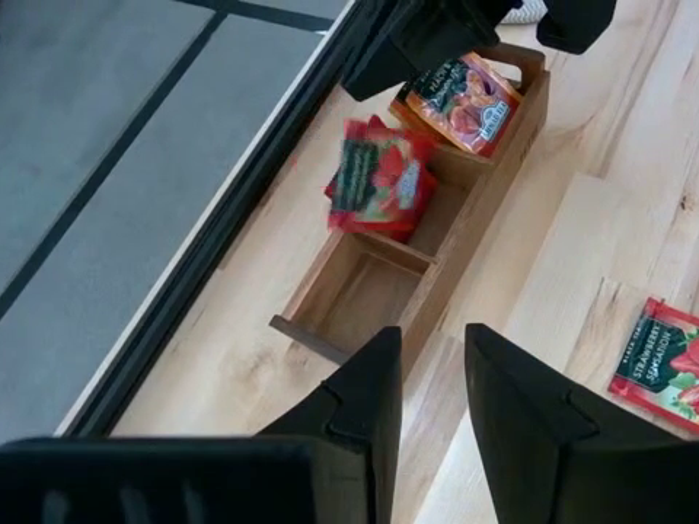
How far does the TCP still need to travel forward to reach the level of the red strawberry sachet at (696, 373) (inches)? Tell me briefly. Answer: Close to 5.4in.
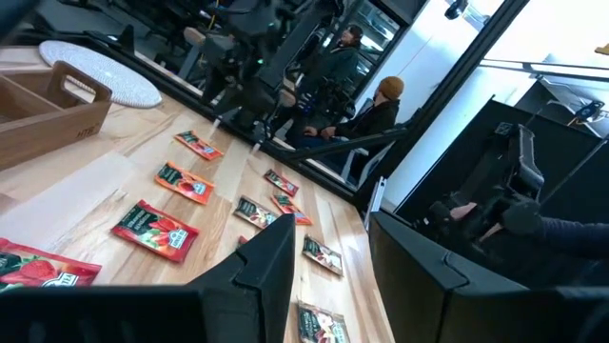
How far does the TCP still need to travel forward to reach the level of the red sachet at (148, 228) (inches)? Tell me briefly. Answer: Close to 7.4in.
